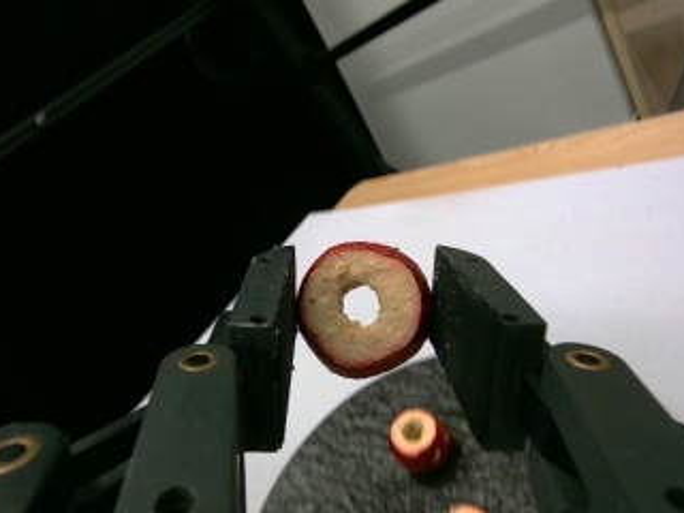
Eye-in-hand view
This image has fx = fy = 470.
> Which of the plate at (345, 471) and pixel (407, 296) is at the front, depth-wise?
pixel (407, 296)
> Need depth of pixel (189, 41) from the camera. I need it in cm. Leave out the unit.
138.7
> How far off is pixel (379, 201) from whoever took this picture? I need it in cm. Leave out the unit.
60.4
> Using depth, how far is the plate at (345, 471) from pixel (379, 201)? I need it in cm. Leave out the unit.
39.4
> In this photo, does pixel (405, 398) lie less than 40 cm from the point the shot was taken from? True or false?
true
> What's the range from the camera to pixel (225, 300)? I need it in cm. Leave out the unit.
150.0
